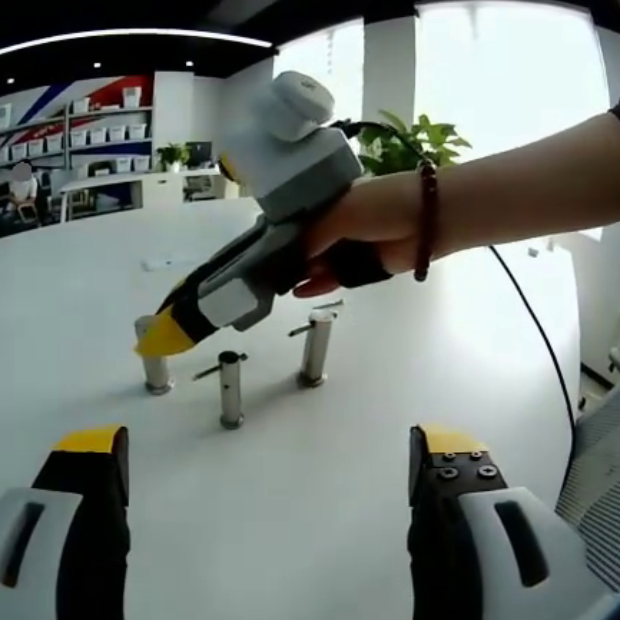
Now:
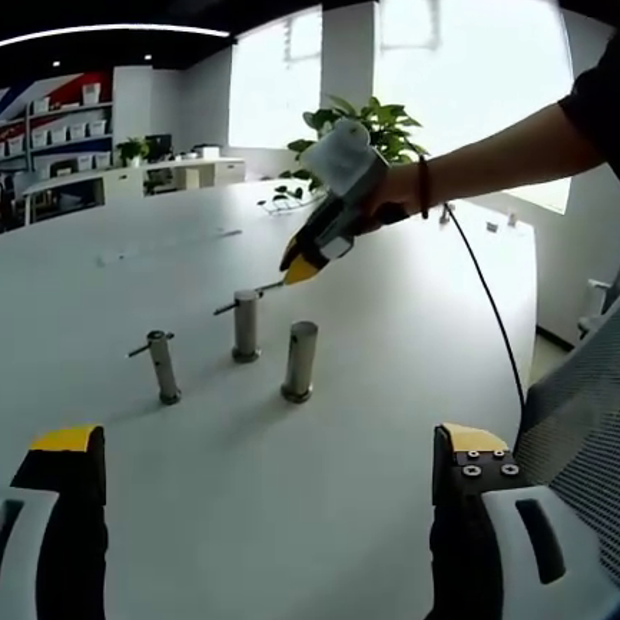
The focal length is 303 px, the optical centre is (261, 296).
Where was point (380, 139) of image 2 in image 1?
[430, 158]
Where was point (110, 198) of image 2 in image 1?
[148, 202]
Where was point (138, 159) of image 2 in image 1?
[177, 165]
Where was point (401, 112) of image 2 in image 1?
[451, 131]
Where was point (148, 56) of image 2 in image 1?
[189, 63]
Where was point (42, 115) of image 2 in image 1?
[82, 115]
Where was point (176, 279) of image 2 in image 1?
hidden
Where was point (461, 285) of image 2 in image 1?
[509, 314]
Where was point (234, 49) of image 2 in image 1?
[275, 59]
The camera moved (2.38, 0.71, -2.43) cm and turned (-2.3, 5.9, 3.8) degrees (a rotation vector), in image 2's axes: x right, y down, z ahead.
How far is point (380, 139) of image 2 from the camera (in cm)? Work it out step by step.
Match in image 1: (430, 158)
Lens distortion: too large to triangulate
Estimated depth: about 72.8 cm
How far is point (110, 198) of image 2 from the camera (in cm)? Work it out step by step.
Match in image 1: (148, 202)
Lens distortion: too large to triangulate
Estimated depth: about 250.2 cm
